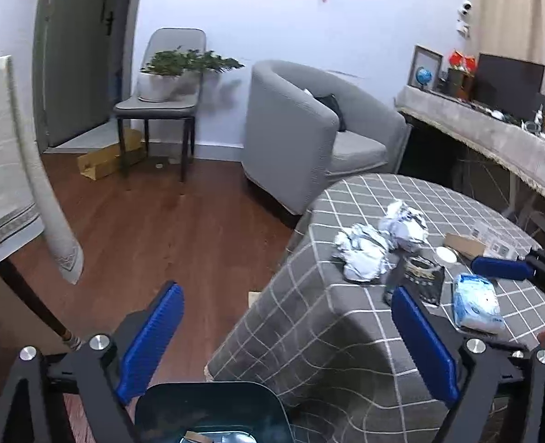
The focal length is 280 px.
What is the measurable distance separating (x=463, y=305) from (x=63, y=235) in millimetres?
606

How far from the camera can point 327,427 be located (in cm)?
33.8

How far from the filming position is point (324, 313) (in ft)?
0.833

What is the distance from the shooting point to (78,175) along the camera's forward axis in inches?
54.84

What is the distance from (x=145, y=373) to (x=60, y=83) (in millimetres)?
2495

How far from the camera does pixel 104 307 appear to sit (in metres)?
0.744

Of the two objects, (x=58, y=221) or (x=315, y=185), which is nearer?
(x=58, y=221)

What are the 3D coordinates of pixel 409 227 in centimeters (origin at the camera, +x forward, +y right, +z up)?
(28.8, 15.3, -0.8)

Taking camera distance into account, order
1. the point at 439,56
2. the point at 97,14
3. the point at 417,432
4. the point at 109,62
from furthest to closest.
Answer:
the point at 109,62, the point at 97,14, the point at 439,56, the point at 417,432

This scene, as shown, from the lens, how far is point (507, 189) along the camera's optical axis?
117.5cm

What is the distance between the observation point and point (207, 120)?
5.428ft

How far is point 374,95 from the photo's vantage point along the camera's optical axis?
162.5cm

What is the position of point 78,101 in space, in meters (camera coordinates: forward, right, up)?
(1.845, -1.696, 1.002)

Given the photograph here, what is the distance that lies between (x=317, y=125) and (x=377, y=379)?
86.9 cm

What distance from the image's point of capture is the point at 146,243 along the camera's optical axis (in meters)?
1.031

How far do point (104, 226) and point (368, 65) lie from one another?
5.676ft

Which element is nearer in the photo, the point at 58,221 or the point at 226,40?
the point at 58,221

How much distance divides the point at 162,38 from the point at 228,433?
5.856 ft

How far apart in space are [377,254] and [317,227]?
0.094 m

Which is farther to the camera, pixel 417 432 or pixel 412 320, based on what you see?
pixel 417 432

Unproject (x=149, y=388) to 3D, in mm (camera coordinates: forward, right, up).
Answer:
(338, -186, -252)

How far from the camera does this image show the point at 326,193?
411 millimetres

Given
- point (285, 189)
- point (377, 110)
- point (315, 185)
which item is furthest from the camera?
point (377, 110)
